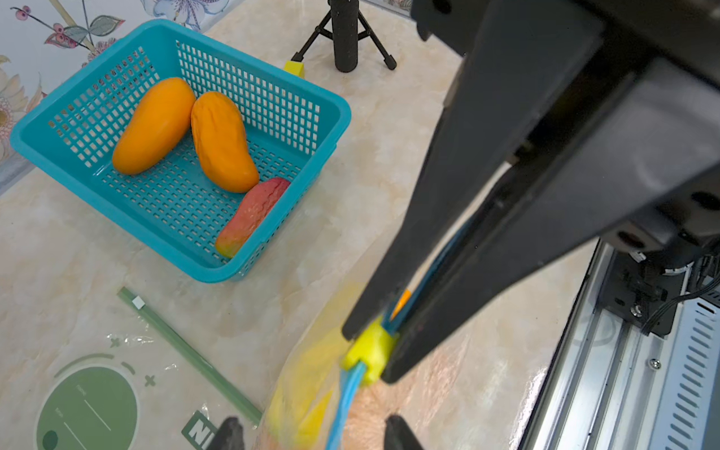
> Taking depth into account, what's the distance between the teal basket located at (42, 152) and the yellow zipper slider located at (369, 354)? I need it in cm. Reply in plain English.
Straight-line distance, the teal basket located at (42, 152) to the yellow zipper slider located at (369, 354): 52.5 centimetres.
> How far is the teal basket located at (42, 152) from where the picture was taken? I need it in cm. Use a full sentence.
Looking through the camera, the teal basket located at (42, 152) is about 42.6 centimetres away.
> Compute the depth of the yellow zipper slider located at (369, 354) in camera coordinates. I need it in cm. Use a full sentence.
The distance between the lens and the yellow zipper slider located at (369, 354) is 10.1 centimetres.
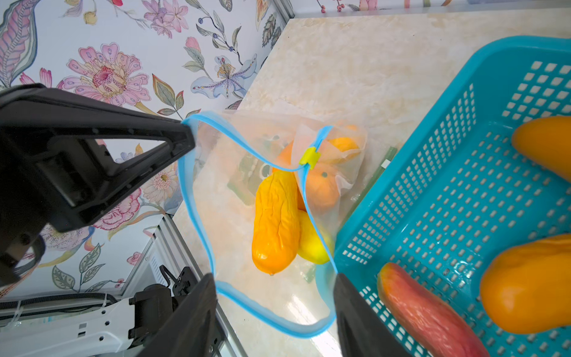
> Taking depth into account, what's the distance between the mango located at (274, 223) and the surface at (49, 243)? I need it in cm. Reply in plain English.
Straight-line distance, the mango located at (274, 223) to the surface at (49, 243): 61.5 centimetres.
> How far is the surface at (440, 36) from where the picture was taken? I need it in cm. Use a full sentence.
Looking through the camera, the surface at (440, 36) is about 33.3 centimetres away.
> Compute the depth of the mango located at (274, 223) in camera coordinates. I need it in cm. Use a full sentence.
The distance between the lens and the mango located at (274, 223) is 23.0 centimetres.
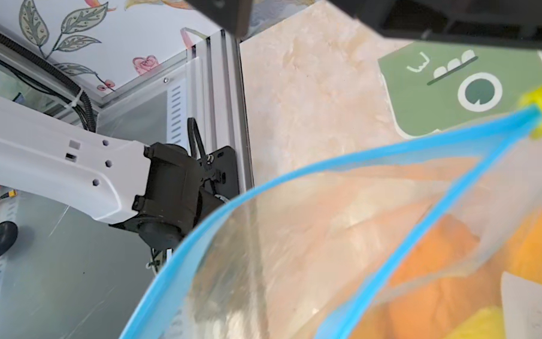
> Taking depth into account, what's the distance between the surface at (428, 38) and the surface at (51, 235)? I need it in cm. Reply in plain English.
Straight-line distance, the surface at (428, 38) to the surface at (51, 235): 73.9 centimetres.
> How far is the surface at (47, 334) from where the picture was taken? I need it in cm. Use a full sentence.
Looking through the camera, the surface at (47, 334) is about 61.9 centimetres away.
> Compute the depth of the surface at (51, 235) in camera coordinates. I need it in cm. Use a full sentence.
The distance between the lens and the surface at (51, 235) is 70.1 centimetres.
